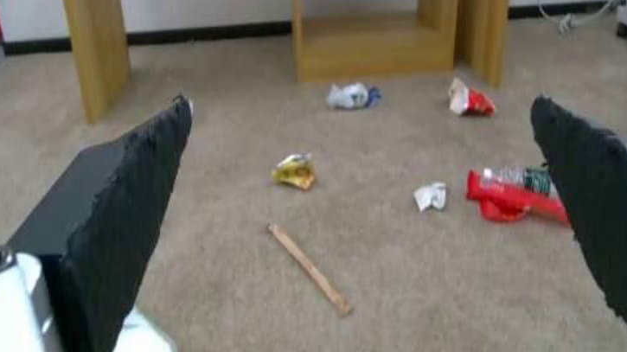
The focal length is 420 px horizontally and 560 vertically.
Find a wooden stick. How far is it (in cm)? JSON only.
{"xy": [309, 268], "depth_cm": 77.9}
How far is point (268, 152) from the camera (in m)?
1.121
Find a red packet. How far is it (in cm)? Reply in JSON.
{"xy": [511, 198], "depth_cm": 88.8}
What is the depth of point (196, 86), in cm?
147.1
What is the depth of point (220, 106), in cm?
134.3
